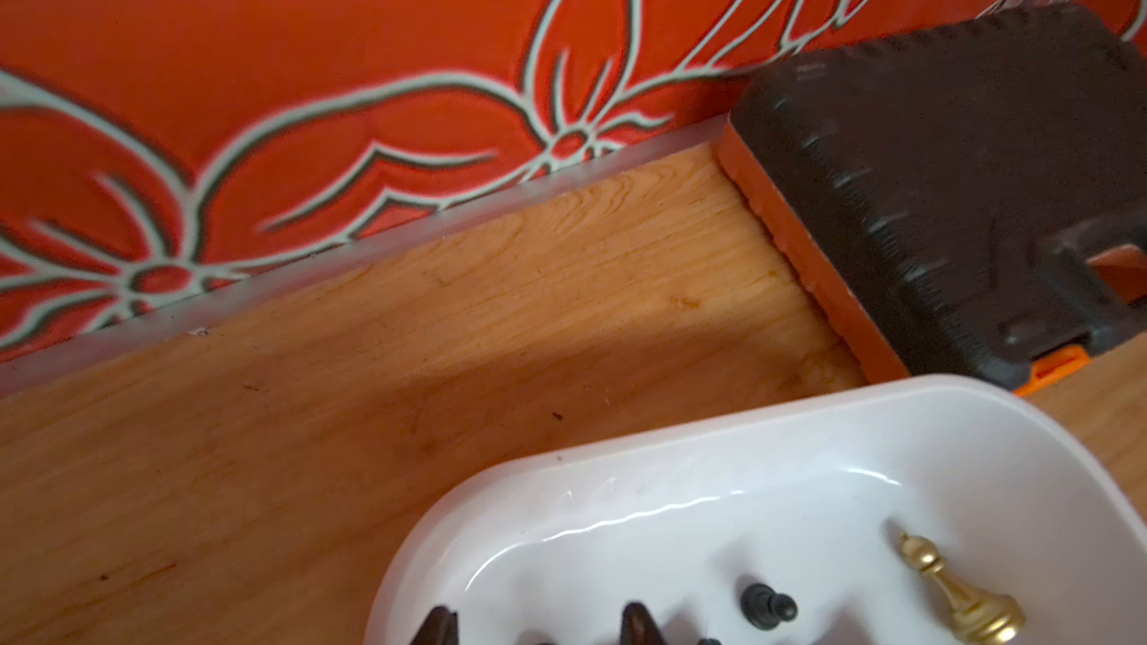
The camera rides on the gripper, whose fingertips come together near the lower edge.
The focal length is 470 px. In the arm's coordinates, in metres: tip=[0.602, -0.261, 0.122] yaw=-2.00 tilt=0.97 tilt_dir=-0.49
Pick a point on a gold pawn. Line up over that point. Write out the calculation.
Gold pawn: pixel (963, 602)
Spot straight below the gripper: (515, 630)
Error right in the picture ≈ 0.176 m
Error up in the picture ≈ 0.008 m
Picture right, in the arm's axes = (cos(yaw), sin(yaw)) = (cos(-2.00), sin(-2.00)) = (-0.416, -0.909)
Picture up, in the arm's axes = (-sin(yaw), cos(yaw)) = (0.909, -0.416)
Move = error right × picture right + error up × picture up = 0.176 × (-0.416, -0.909) + 0.008 × (0.909, -0.416) = (-0.066, -0.163) m
Goal = tip + move = (0.602, -0.261) + (-0.066, -0.163) = (0.536, -0.424) m
Length of the move = √((-0.066)² + (-0.163)²) = 0.176 m
Lined up before the move (within 0.02 m)? 0.176 ≥ 0.02, so no
